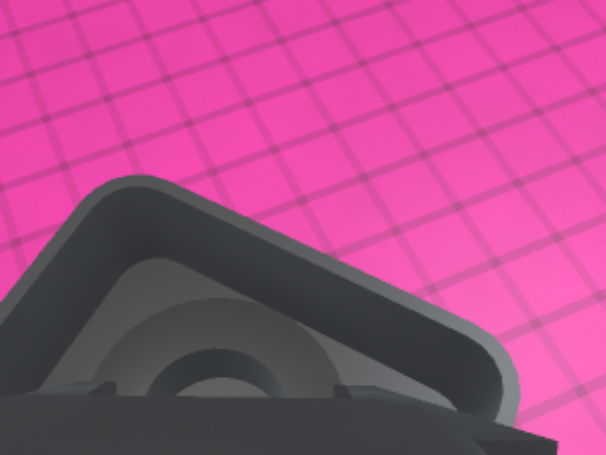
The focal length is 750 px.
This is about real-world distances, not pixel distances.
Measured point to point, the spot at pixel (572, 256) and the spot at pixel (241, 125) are 10.0 cm apart.
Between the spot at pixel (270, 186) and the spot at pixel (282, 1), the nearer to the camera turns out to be the spot at pixel (270, 186).
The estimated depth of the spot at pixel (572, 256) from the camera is 20.3 cm.
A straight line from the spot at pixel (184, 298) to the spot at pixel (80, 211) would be 3.9 cm long.
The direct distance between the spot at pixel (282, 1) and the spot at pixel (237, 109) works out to 4.8 cm.
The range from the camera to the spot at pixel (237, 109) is 22.6 cm.
